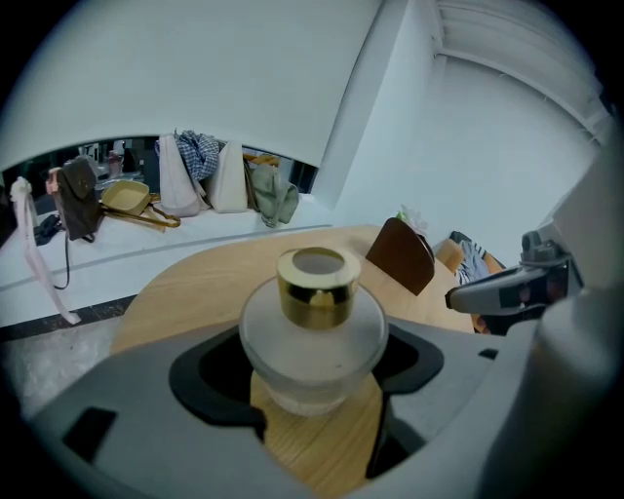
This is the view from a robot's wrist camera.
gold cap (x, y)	(315, 288)
